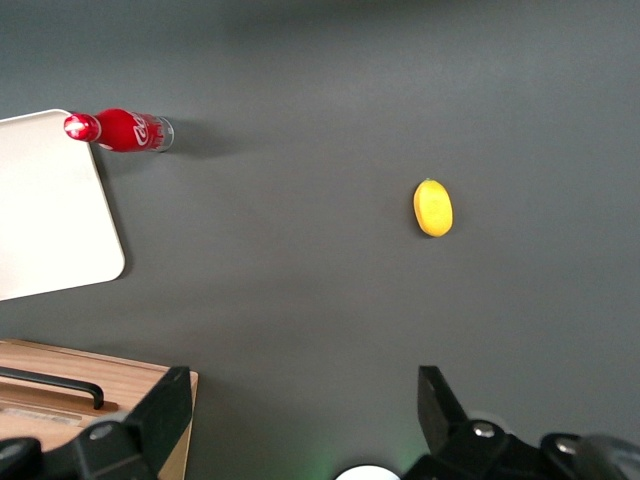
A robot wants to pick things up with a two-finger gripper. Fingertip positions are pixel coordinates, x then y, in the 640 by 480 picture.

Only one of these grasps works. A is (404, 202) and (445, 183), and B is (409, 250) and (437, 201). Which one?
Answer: A

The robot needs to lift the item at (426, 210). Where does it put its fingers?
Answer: [[417, 232], [445, 183]]

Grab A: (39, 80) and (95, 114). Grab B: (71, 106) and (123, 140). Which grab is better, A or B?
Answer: B

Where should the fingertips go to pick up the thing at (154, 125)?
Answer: [[102, 154], [105, 106]]

